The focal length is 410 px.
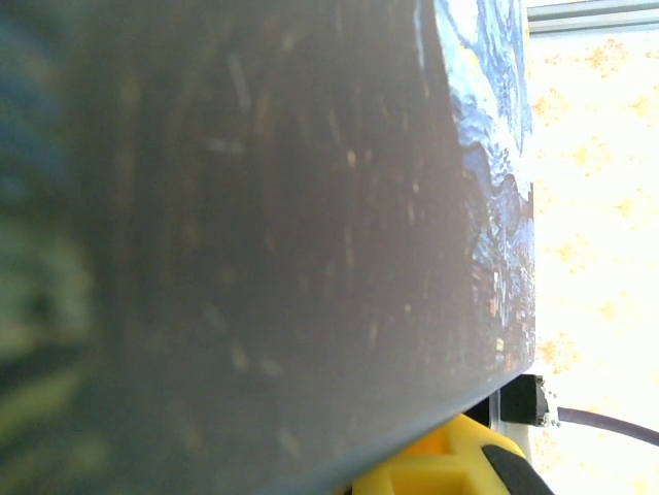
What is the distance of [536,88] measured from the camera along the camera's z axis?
2.012 feet

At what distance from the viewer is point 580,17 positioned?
1.887 feet

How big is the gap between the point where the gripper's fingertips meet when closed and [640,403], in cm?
61.6

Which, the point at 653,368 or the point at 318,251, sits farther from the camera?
the point at 653,368

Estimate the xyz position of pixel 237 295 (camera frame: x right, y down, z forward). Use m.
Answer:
(-0.009, 0.005, 0.042)

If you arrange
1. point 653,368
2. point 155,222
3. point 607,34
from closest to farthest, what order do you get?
point 155,222, point 653,368, point 607,34

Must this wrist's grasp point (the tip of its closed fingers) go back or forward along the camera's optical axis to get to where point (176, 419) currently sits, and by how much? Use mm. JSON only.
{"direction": "back", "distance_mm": 58}

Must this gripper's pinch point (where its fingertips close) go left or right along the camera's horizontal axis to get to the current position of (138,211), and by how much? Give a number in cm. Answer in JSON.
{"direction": "left", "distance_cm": 1.7}

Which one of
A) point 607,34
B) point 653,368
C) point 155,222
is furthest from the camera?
point 607,34

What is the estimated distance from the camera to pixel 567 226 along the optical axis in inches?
22.76

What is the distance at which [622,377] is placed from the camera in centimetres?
53.3

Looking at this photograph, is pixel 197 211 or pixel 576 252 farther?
pixel 576 252

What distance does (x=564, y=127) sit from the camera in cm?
59.1

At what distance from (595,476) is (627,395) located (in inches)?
4.53

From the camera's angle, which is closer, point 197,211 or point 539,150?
point 197,211

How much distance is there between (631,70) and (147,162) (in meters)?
0.728

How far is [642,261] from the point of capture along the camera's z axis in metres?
0.535

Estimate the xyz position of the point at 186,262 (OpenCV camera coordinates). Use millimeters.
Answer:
(-13, 1, 38)

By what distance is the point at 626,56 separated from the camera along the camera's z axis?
1.853ft

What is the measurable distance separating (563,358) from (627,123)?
1.111 feet

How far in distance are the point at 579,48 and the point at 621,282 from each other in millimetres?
344

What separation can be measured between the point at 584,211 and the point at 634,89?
0.180 metres

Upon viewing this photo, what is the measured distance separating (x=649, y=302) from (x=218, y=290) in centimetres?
65.9

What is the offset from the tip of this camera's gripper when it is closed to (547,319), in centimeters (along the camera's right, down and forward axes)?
(31.9, 6.7, 48.5)

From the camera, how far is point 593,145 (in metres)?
0.573

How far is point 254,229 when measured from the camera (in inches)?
1.71

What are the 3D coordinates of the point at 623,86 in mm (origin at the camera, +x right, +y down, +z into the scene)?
(420, -228, 563)
